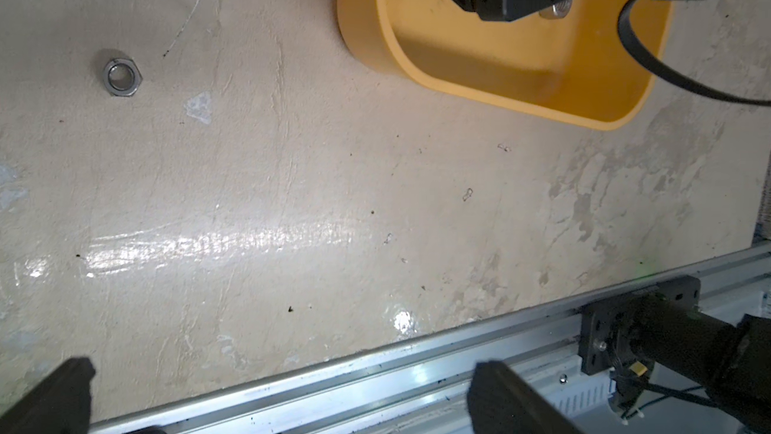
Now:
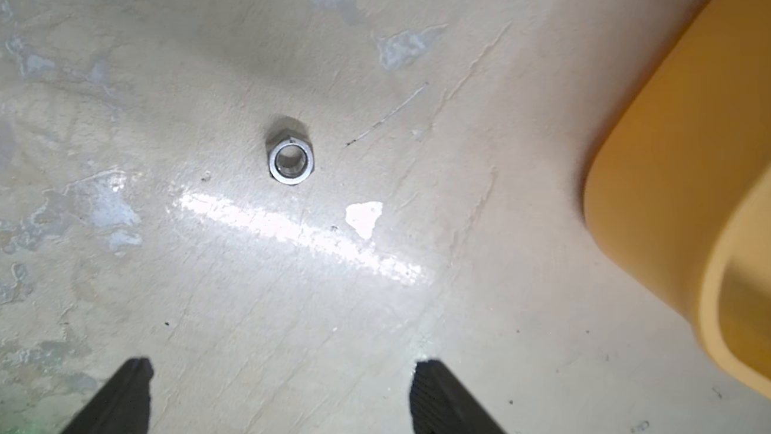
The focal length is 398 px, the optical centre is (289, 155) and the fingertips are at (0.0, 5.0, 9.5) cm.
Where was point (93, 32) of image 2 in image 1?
out of view
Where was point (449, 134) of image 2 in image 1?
[235, 24]
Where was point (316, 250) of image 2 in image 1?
[175, 146]
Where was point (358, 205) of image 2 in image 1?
[192, 100]
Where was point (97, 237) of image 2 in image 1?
out of view
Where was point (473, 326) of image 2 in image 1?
[318, 163]
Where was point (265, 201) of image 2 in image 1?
[117, 121]
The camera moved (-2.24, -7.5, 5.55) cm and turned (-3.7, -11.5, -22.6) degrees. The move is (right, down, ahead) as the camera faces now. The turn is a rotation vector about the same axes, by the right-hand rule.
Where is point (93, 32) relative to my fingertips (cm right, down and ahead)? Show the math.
In image 1: out of view, so can't triangulate
Depth by eye ≈ 14.5 cm
Right of the camera ≈ -7.1 cm
Down from the camera ≈ -4.2 cm
Offset = (right, down, depth) − fingertips = (-7.1, -4.2, 14.5) − (0.0, 5.0, 9.5) = (-7.1, -9.2, 5.0) cm
Is that point where the fingertips would close? no
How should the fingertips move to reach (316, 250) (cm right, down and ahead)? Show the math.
In image 1: (175, 146)
Lens distortion: small
With the camera's turn undone = (175, 146) rotated by (3.7, 11.5, 22.6) degrees = (272, 95)
Parallax in y = 95 − 250 = -155 px
Pixels from centre = 95 − 155 = -60 px
Depth = (focal length × move down − pixels from centre × move ahead) ÷ parallax = (398 × (-7.5) − (-60) × 5.55) ÷ (-155) = (-2985 − (-333)) ÷ (-155) = -2652 ÷ (-155) = 17.1 cm
Right of the camera ≈ 1.2 cm
Down from the camera ≈ 3.8 cm
Offset = (right, down, depth) − fingertips = (1.2, 3.8, 17.1) − (0.0, 5.0, 9.5) = (1.2, -1.2, 7.6) cm
Is that point where the fingertips would close? no
